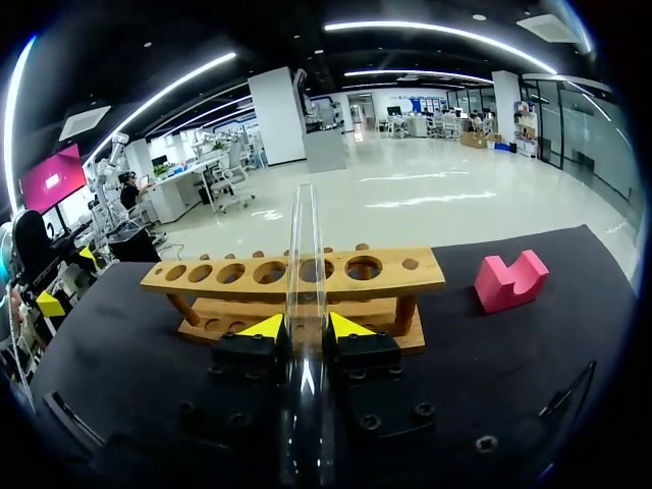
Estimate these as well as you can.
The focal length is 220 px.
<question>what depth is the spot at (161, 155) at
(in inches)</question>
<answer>198.3 inches</answer>
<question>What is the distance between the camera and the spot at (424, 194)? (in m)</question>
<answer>2.296 metres</answer>
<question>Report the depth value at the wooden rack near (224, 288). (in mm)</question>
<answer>129 millimetres</answer>
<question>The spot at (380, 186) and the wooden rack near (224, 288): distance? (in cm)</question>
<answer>278.3 centimetres</answer>
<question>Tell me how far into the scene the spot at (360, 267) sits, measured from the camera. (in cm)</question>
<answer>13.5 centimetres</answer>
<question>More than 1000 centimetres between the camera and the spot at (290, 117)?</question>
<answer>No</answer>
